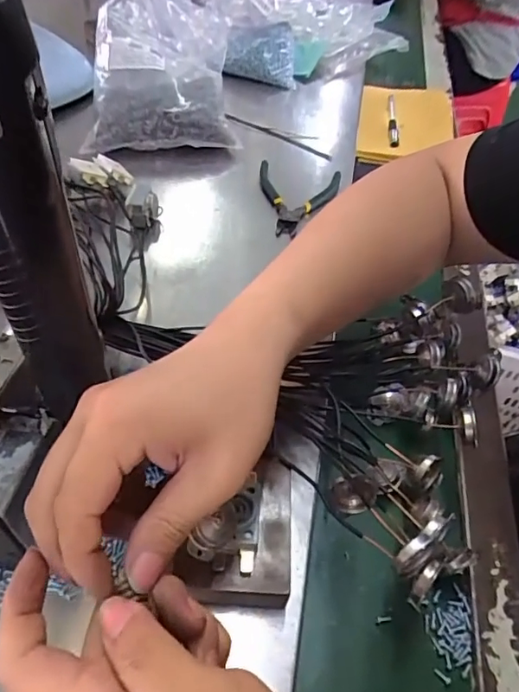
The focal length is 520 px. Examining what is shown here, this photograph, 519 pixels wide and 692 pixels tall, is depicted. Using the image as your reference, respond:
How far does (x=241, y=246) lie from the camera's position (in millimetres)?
519

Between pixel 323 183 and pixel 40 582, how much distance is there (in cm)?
51.8

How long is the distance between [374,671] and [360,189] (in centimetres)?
30.5

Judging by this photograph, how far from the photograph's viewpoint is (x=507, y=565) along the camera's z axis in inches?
13.30

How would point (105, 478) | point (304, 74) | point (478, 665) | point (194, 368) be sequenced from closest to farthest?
point (105, 478) < point (194, 368) < point (478, 665) < point (304, 74)

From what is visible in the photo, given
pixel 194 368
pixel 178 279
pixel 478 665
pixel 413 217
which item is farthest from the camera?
pixel 178 279

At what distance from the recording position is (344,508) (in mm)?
310

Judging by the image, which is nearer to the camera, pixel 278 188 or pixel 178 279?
pixel 178 279

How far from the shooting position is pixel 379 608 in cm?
31.7

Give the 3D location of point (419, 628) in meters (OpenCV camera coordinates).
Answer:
(0.096, 0.169, 0.313)

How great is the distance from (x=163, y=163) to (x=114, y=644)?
0.538m

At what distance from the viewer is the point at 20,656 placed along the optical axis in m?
0.192

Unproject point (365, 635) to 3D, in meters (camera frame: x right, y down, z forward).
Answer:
(0.063, 0.171, 0.308)

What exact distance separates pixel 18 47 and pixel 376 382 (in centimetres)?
31.4

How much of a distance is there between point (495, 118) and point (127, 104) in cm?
152.3

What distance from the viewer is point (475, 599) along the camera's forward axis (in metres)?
0.323

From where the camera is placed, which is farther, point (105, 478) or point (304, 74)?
point (304, 74)

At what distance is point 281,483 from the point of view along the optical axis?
317 millimetres

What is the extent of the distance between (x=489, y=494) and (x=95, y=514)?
0.908 feet

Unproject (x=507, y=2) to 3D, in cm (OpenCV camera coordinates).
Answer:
(63.4, -88.0, 133.5)

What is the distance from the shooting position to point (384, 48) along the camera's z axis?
0.865 meters

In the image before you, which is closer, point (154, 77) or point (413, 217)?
point (413, 217)

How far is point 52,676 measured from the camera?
7.33 inches
